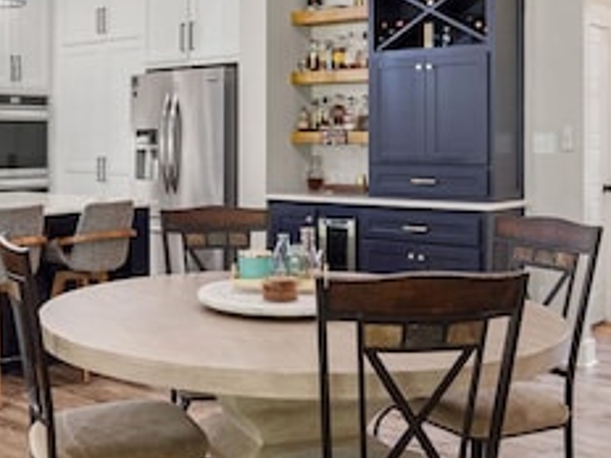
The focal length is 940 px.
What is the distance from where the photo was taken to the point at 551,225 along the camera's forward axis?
3261mm

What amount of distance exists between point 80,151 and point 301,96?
2.03 meters

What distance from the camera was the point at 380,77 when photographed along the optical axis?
556cm

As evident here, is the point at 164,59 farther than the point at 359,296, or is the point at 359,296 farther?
the point at 164,59

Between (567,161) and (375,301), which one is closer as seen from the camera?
(375,301)

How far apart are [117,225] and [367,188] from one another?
5.79 feet

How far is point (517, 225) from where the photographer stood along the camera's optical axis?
11.0 feet

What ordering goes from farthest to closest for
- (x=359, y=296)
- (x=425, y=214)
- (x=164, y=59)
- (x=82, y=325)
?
(x=164, y=59) > (x=425, y=214) > (x=82, y=325) > (x=359, y=296)

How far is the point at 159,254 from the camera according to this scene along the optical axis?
21.5 ft

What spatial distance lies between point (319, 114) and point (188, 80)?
0.90 m

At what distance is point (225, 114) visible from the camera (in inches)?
238

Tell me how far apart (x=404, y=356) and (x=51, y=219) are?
3032mm

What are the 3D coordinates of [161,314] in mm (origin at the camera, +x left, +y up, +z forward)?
(383, -225, 2485)

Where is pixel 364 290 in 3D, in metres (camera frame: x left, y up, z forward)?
(-0.11, -0.12, 1.86)

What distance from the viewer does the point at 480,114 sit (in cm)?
525

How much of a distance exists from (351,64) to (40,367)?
13.2 feet

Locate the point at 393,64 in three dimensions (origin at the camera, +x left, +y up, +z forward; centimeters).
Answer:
(-49, 95, 551)

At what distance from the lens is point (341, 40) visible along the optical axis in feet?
20.2

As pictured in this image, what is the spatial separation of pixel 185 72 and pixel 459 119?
192 centimetres

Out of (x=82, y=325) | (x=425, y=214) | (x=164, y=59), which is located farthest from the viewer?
(x=164, y=59)

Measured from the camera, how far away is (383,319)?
6.20 feet

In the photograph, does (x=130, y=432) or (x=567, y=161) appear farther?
(x=567, y=161)

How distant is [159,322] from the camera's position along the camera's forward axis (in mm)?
2382
